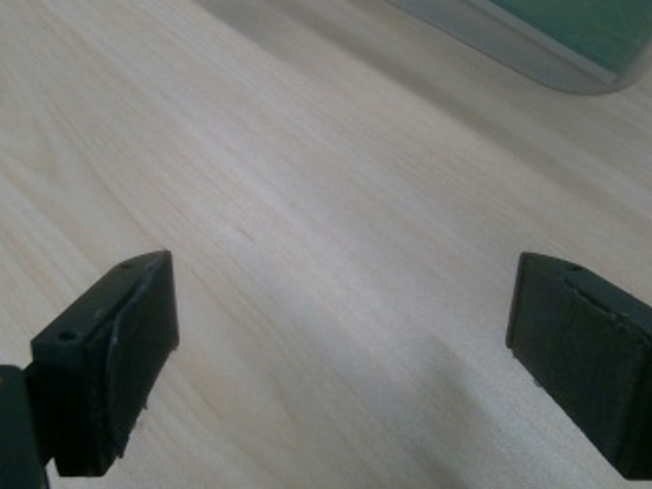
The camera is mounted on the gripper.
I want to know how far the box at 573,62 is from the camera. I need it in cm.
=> about 17.5 cm
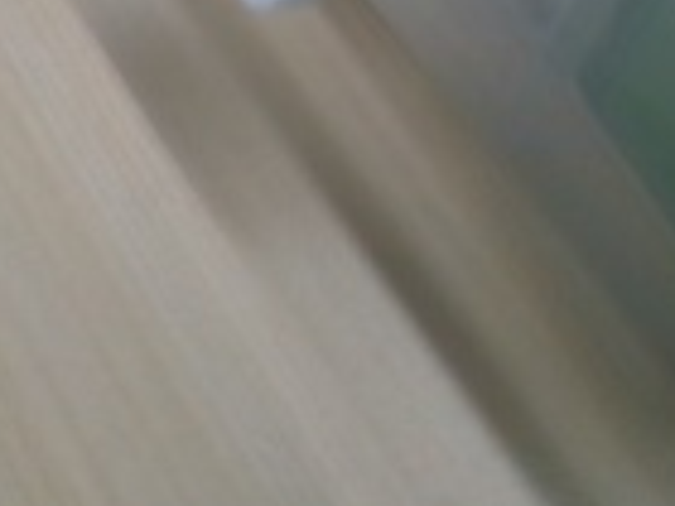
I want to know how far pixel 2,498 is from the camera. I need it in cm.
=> about 19.8 cm
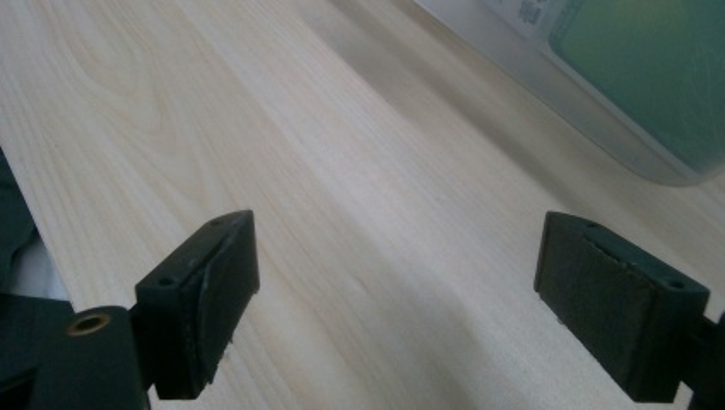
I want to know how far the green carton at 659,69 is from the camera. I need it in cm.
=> about 14.5 cm
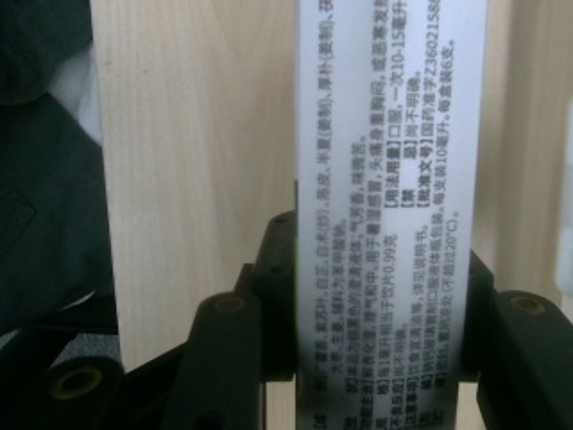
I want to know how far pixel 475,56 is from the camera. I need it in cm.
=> about 6.0 cm
